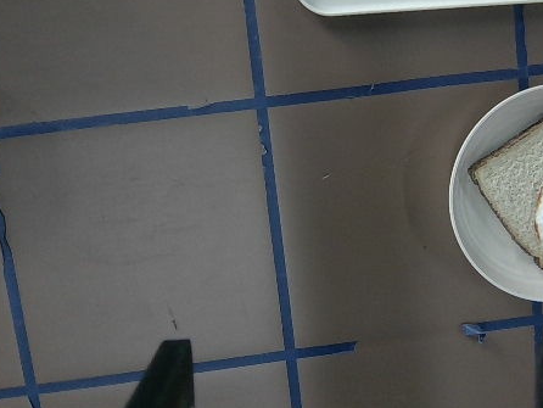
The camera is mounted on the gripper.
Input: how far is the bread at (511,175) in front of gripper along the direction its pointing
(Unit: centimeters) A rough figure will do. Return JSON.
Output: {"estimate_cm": 35}
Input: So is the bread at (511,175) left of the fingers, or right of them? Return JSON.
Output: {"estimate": "right"}
